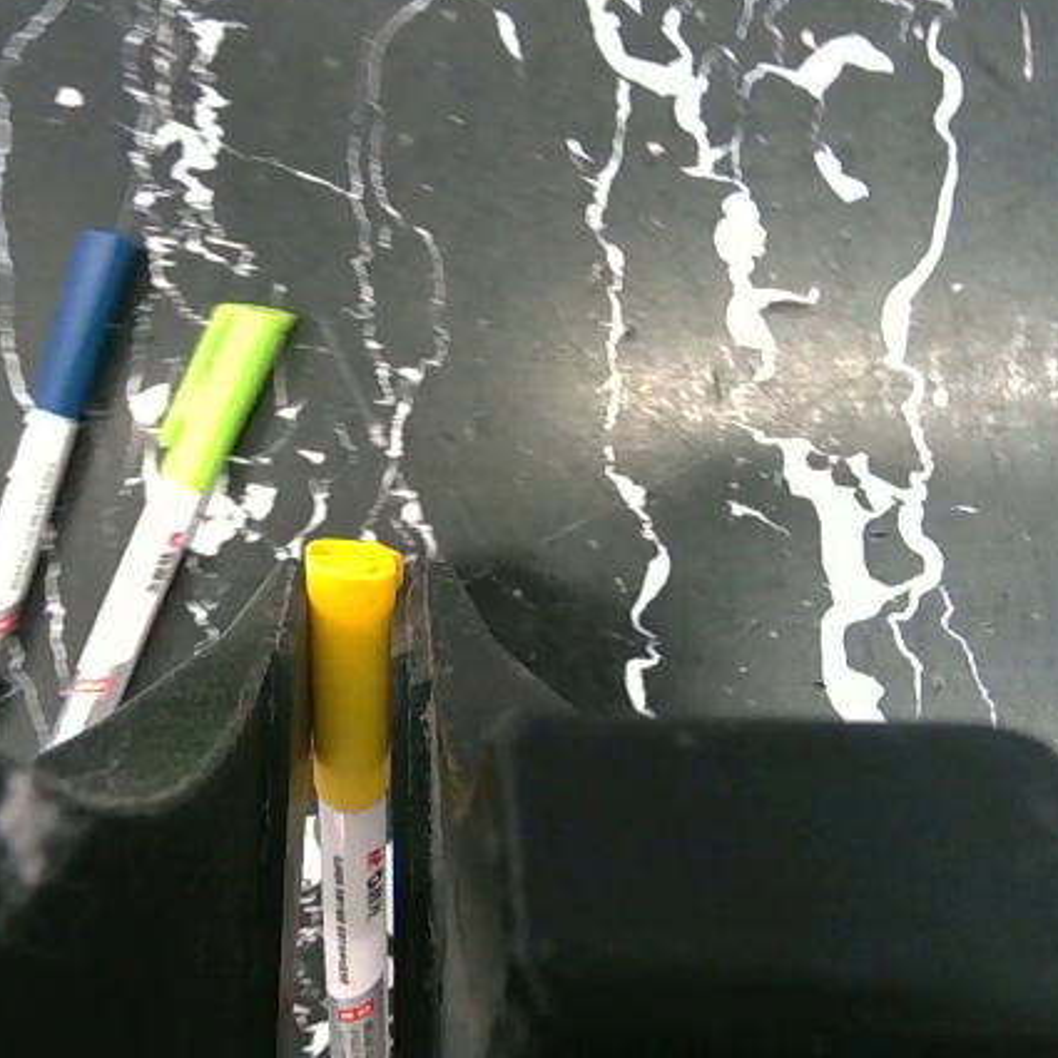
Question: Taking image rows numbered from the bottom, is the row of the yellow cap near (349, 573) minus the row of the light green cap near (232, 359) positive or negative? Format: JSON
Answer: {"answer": "negative"}

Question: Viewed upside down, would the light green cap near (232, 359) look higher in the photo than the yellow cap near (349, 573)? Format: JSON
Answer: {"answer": "no"}

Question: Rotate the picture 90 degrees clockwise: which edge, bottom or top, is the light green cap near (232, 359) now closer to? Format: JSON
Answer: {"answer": "top"}

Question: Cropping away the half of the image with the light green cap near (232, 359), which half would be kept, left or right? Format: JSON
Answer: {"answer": "right"}

